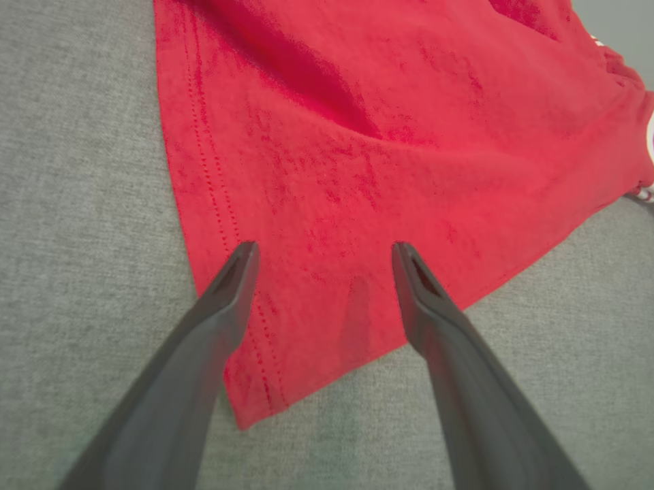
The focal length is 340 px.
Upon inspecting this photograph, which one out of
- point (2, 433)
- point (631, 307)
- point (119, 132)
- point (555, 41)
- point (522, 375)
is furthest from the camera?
point (555, 41)

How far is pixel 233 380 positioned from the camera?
0.109m

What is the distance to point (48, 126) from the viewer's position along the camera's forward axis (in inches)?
4.22

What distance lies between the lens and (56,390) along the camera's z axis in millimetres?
93

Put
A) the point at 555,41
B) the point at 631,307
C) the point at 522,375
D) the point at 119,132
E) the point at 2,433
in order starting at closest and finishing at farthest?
the point at 2,433 < the point at 119,132 < the point at 522,375 < the point at 631,307 < the point at 555,41

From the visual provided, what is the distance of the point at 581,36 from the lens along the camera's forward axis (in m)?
0.254

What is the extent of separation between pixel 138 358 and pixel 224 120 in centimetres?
9.2

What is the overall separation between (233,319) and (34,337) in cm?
6.5

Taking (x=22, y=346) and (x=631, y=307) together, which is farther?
(x=631, y=307)

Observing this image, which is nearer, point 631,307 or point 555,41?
point 631,307

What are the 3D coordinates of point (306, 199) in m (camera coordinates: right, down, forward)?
(-0.008, -0.018, 0.132)

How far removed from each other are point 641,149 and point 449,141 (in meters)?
0.170

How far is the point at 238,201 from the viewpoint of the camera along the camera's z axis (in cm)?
12.2

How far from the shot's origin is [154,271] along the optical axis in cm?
10.9

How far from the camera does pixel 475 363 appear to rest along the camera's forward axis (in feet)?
0.227

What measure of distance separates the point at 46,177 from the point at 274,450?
4.67 inches

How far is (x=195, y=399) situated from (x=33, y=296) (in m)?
0.071

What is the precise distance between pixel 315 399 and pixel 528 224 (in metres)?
0.133

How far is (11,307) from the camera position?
9.3 cm

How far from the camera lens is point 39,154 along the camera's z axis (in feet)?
0.342

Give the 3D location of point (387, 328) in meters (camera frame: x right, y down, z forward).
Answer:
(0.024, 0.033, 0.134)

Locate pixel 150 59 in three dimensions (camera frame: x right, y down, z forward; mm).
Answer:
(-71, -75, 128)

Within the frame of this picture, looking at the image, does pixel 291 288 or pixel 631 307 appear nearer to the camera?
pixel 291 288
